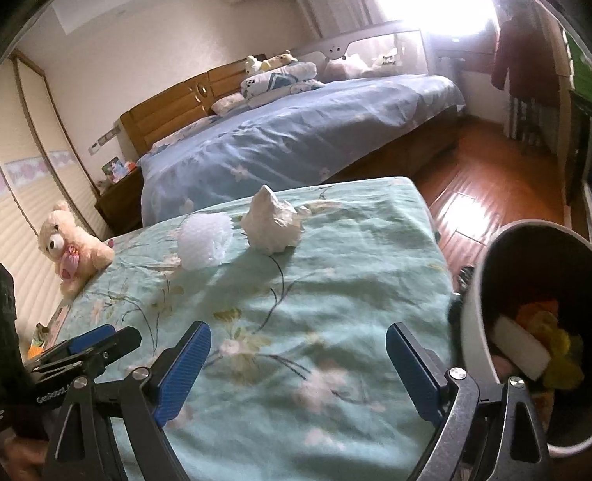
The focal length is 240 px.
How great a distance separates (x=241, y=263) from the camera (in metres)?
0.274

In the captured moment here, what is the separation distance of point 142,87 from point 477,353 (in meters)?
2.883

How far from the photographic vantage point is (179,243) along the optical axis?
26.9 centimetres

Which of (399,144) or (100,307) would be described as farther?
(399,144)

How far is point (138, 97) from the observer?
68.80 inches

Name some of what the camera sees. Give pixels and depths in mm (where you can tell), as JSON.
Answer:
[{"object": "tissue wad", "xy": [272, 224], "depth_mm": 243}, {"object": "cream teddy bear", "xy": [71, 251]}]

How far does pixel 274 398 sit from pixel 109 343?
0.129 metres

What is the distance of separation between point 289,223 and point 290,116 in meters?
0.534

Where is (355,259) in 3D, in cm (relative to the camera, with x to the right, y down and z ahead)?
(5.6, 1.7, 22.2)

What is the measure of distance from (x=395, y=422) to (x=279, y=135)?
2.147 feet

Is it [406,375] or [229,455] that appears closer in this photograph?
[406,375]

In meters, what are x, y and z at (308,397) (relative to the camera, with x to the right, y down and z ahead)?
(0.009, 0.107, 0.140)

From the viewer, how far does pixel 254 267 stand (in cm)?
26.2

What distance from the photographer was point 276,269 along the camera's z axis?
0.815 ft

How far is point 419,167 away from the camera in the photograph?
3.674 feet

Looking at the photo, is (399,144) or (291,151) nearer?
(291,151)

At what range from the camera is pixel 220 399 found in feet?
0.504

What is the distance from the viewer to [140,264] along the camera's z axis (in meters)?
0.367
